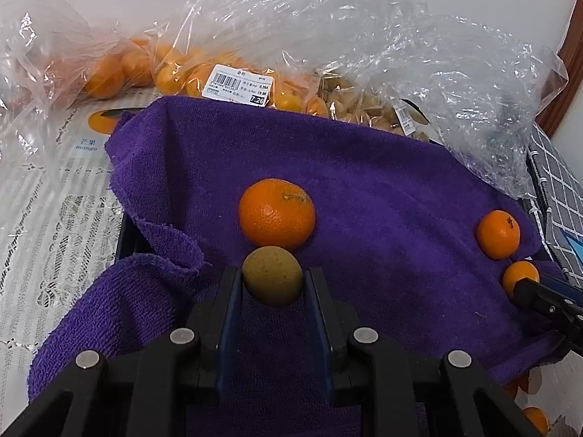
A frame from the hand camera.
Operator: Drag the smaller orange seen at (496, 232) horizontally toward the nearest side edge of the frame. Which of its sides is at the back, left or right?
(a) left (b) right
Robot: (a) left
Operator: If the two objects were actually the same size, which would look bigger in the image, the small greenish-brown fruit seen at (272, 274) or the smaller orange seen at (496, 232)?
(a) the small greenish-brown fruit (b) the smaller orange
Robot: (a) the small greenish-brown fruit
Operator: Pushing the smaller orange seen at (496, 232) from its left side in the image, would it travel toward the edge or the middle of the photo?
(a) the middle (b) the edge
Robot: (b) the edge
